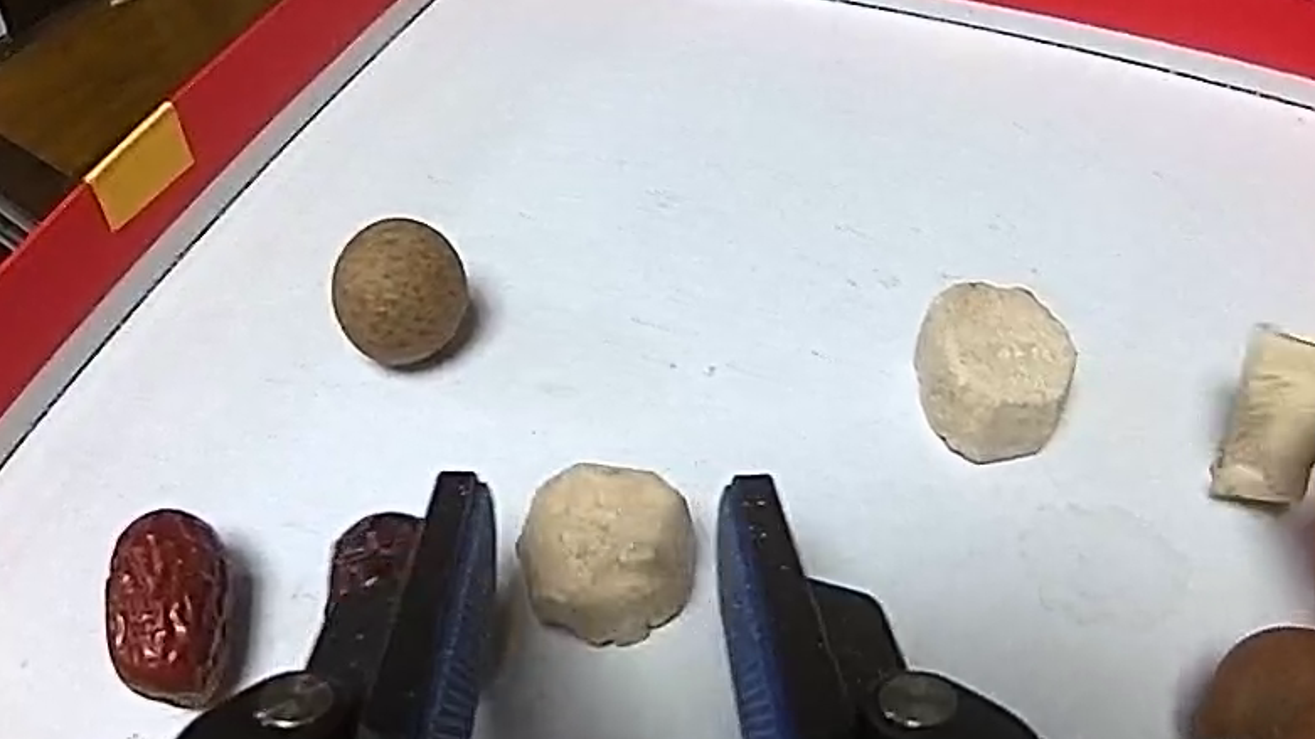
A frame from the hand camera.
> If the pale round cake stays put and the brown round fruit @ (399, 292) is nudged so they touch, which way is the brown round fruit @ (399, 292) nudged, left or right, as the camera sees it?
right
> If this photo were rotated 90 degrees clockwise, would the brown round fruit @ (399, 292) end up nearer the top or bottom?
top
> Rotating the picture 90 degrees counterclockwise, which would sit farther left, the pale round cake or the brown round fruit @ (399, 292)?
the brown round fruit
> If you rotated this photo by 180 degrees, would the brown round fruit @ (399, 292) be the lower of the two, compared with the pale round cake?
yes
